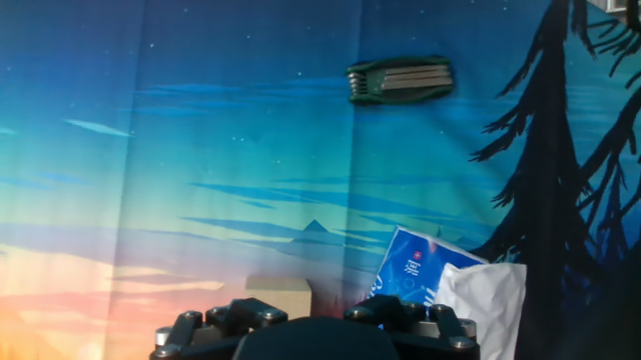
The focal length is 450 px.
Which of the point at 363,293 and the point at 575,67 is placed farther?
the point at 575,67

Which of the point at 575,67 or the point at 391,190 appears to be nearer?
the point at 391,190

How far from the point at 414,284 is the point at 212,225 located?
0.655ft

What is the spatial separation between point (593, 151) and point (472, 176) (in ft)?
0.468

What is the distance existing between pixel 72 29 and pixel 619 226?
59.8 centimetres

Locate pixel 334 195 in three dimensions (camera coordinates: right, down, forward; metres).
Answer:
(0.011, 0.020, 0.456)

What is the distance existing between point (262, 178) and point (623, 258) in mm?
402

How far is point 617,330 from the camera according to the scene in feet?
1.623

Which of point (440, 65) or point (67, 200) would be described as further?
point (440, 65)

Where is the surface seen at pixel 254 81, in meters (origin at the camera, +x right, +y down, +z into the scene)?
(-0.068, -0.094, 0.450)

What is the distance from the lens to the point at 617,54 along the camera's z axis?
1.655 ft

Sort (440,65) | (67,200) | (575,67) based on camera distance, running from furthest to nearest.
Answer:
(575,67)
(440,65)
(67,200)

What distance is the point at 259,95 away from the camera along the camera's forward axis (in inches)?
17.71

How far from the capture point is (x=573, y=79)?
49.6 centimetres

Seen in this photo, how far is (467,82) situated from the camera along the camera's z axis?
0.479m

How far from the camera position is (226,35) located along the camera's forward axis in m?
0.448

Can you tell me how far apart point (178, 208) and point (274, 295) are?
0.129 meters

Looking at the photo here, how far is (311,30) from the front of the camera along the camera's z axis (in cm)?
45.9

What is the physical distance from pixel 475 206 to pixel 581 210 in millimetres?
121

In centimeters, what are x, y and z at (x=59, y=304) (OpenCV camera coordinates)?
(-24.2, 11.8, 41.7)

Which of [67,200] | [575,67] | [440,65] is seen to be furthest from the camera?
[575,67]

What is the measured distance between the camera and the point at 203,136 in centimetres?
44.1

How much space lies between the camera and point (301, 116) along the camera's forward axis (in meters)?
0.454
